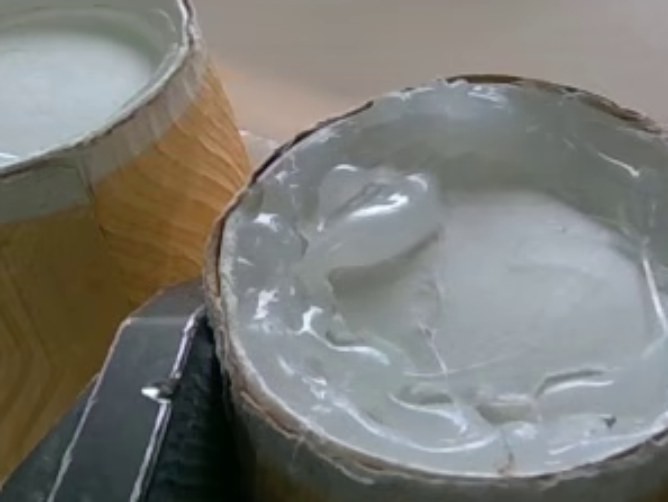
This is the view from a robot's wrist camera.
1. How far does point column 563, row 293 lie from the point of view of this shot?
8.1 cm
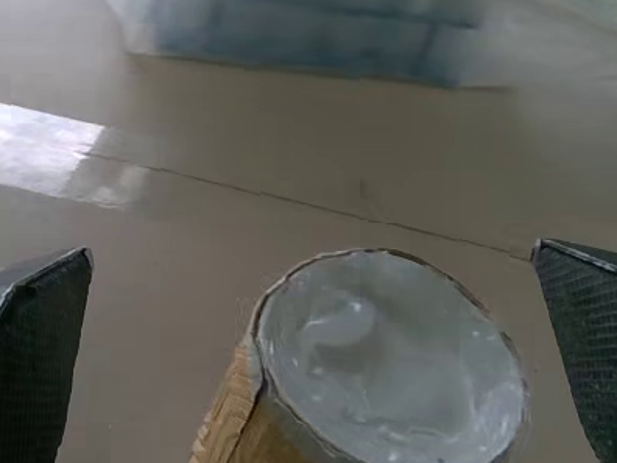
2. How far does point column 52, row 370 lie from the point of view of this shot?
8.0 cm
